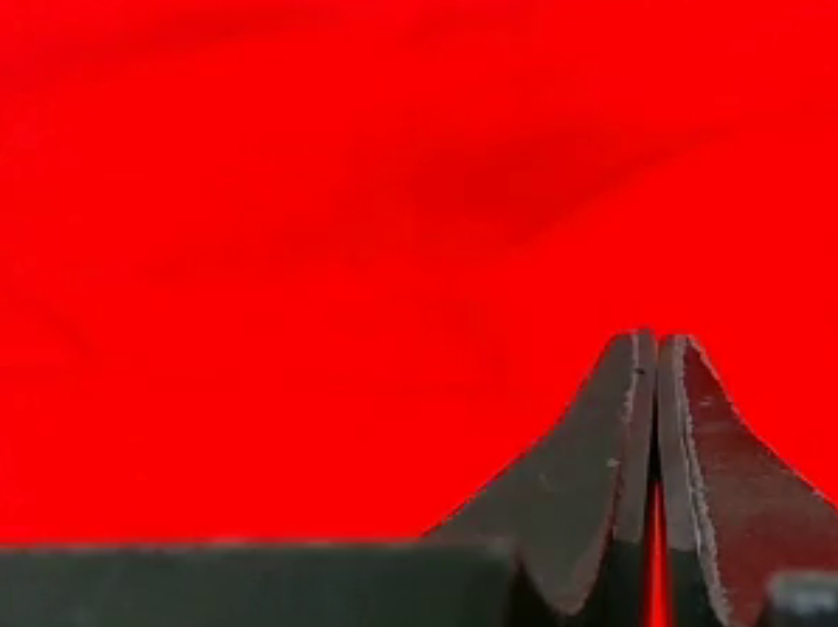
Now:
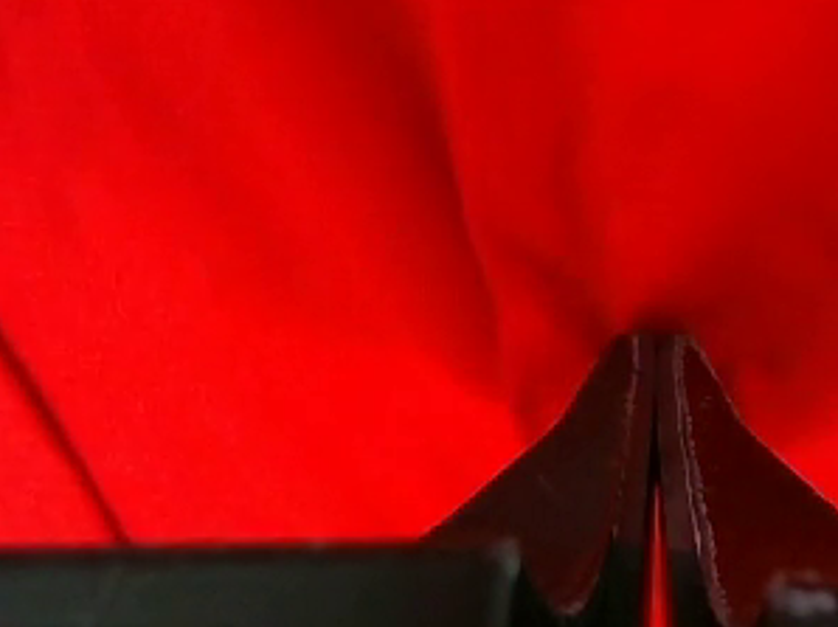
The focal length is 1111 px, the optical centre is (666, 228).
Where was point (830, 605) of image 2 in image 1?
on the gripper
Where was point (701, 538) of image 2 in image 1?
on the gripper
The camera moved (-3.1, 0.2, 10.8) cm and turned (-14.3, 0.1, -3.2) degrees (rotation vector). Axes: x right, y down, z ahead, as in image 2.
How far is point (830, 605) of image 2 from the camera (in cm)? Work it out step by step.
Match in image 1: it moves with the camera, so can't triangulate
Depth by eye ≈ 3.3 cm
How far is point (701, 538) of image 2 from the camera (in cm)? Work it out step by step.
Match in image 1: it moves with the camera, so can't triangulate
Depth by eye ≈ 8.1 cm
